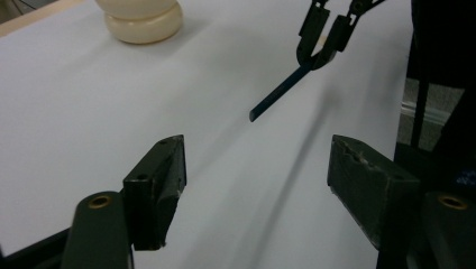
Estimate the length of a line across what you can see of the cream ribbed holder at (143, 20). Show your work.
Real size: about 9.6 cm
Opposite edges: (104, 21), (182, 21)
Apparent size = 182 - 104 = 78 px
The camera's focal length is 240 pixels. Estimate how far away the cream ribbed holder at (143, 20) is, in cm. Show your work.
Distance from the camera = focal length * real size / apparent size = 240 * 9.6 / 78 = 29.5 cm
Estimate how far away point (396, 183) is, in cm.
6.5
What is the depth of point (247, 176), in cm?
20.0
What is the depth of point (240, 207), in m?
0.184
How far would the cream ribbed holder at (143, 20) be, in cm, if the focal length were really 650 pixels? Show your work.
Distance from the camera = focal length * real size / apparent size = 650 * 9.6 / 78 = 80.0 cm
